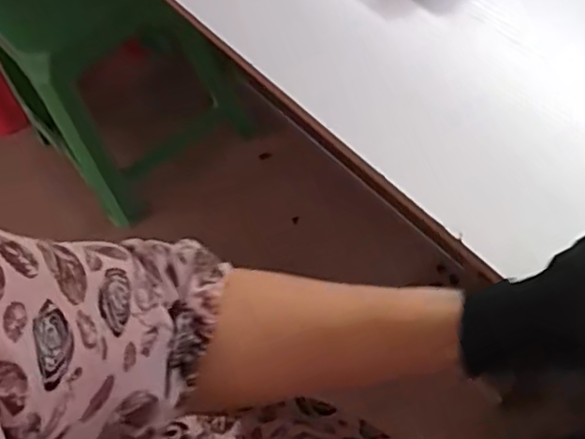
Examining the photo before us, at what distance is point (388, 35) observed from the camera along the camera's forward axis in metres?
0.619

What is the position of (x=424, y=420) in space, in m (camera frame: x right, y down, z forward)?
(0.222, 0.325, 1.102)

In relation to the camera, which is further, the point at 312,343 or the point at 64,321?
the point at 312,343

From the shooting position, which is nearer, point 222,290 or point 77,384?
point 77,384

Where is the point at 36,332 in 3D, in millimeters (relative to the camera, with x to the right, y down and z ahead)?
(-85, 37, 250)

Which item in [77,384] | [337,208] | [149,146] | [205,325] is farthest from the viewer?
[337,208]

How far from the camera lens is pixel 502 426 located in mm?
1066

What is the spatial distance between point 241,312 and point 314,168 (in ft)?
3.307

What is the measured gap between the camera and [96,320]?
29.2 centimetres

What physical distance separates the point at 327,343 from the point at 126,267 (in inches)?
4.46

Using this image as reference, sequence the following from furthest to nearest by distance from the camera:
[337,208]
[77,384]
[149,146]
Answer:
1. [337,208]
2. [149,146]
3. [77,384]

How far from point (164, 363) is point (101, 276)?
0.196ft

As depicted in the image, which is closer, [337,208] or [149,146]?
[149,146]

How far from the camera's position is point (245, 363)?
0.370 m

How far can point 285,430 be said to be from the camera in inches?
22.62

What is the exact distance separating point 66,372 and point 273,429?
0.333 m

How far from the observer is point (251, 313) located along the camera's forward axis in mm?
368

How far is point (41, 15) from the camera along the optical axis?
106.8 cm

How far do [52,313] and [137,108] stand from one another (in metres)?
1.072

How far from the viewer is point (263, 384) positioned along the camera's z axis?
37.6 centimetres

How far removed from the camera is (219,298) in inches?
14.57

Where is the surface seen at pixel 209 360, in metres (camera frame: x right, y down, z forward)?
(-0.040, 0.071, 0.366)

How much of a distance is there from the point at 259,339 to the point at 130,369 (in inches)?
2.87
